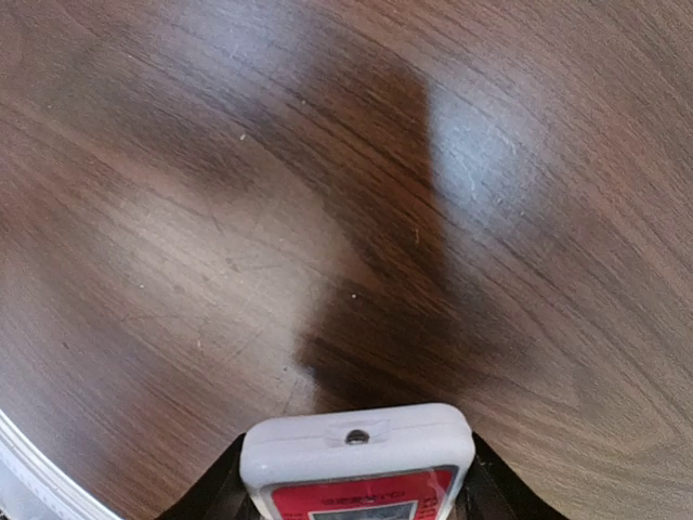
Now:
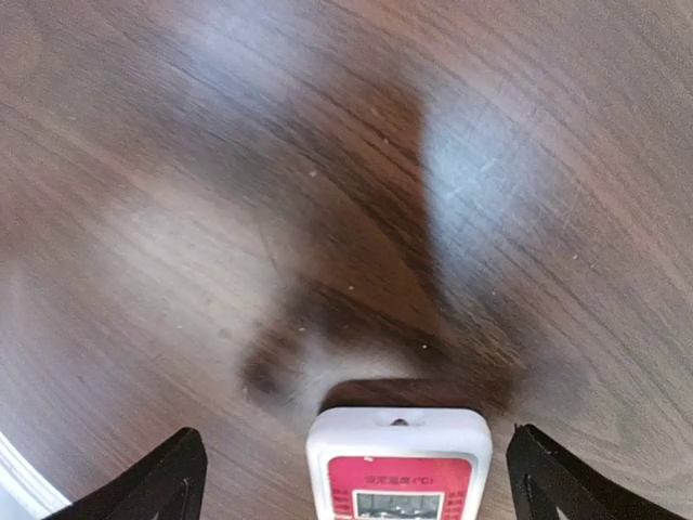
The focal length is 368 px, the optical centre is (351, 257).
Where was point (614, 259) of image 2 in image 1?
[547, 207]
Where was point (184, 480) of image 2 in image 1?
on the gripper
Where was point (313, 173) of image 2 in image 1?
[242, 137]
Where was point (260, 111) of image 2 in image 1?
[198, 86]
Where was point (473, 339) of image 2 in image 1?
[401, 289]
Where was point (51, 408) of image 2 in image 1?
[42, 378]
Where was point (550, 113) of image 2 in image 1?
[464, 62]
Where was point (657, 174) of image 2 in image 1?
[592, 119]
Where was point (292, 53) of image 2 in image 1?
[223, 33]
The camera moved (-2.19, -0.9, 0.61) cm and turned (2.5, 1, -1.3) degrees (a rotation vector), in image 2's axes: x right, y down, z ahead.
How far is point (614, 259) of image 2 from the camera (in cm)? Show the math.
In image 1: (547, 207)
Lens distortion: too large to triangulate
Depth by eye: about 8.5 cm
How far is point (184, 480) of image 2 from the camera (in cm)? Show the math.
In image 1: it moves with the camera, so can't triangulate
Depth by eye: about 7.8 cm
